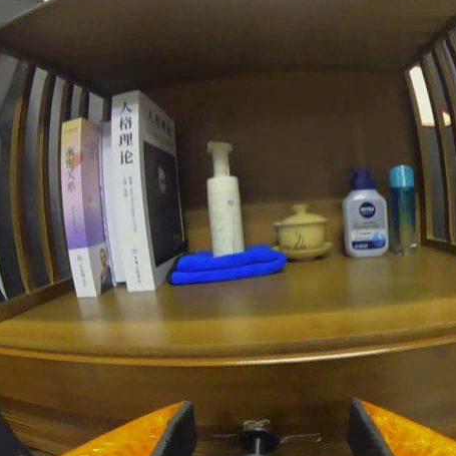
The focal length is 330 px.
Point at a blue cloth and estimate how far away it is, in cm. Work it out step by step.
Location: (200, 268)
Edge pixels: (172, 270), (285, 258)
Apparent span = sqrt((285 - 172)^2 + (270 - 258)^2) = 114 px
Real span: about 13.2 cm
Distance = focal length * real span / apparent span = 330 * 13.2 / 114 = 38.2 cm
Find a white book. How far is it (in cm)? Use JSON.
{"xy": [146, 185], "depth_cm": 34.7}
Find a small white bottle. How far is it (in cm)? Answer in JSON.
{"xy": [365, 215], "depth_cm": 42.7}
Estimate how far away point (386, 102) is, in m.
0.47
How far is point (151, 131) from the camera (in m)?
0.36
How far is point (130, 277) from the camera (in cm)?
34.7
